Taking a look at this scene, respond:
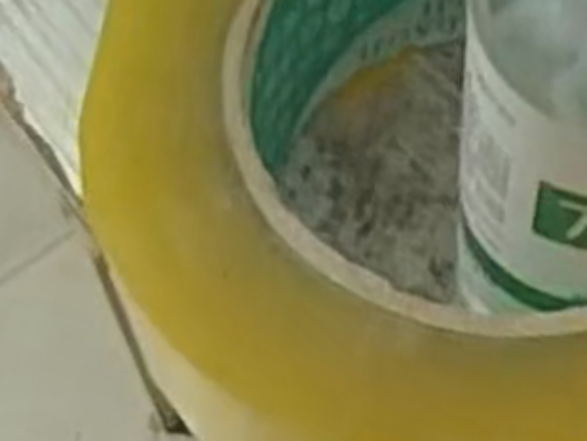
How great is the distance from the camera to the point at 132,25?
0.216 m

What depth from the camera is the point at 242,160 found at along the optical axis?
0.670 ft

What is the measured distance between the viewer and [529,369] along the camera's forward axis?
0.617 feet

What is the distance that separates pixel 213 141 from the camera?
8.11 inches

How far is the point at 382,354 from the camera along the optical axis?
0.629ft

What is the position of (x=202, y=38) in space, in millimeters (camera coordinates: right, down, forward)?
(-13, -27, 214)

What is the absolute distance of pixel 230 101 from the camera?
209 mm

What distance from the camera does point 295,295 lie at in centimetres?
19.3

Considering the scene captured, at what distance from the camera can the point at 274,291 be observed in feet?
0.636

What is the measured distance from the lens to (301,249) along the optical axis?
196 mm

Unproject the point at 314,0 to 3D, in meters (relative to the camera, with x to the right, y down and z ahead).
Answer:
(0.003, -0.036, 0.234)
